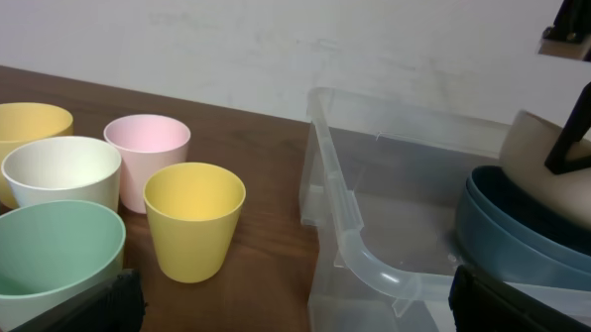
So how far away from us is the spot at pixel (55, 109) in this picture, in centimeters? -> 30.9 centimeters
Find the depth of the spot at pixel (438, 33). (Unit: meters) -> 0.542 meters
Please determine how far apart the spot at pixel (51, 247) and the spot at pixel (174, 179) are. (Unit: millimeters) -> 98 millimeters
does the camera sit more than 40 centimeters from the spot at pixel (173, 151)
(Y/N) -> N
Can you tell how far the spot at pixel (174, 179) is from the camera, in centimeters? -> 27.6 centimeters
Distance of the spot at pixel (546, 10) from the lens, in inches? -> 20.7 inches
